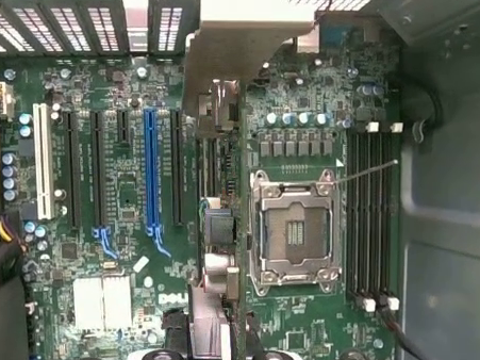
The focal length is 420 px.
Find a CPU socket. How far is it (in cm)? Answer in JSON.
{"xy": [294, 215], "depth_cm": 34.1}
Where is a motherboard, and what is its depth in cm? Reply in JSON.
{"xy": [104, 177], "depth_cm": 32.8}
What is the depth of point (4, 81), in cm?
31.7
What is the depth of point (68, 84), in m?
0.322
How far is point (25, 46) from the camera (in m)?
0.293
